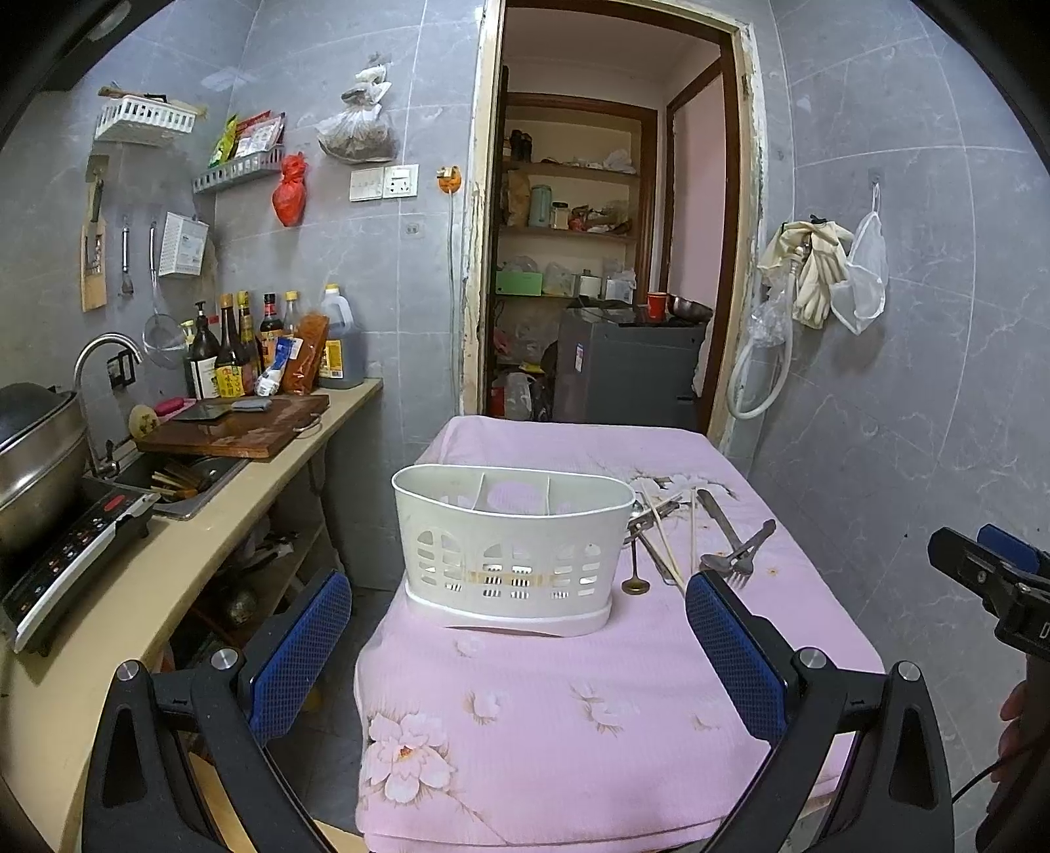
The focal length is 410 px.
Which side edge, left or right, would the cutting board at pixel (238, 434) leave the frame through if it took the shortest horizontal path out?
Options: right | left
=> left
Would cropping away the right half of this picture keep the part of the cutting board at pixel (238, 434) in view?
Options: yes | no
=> yes
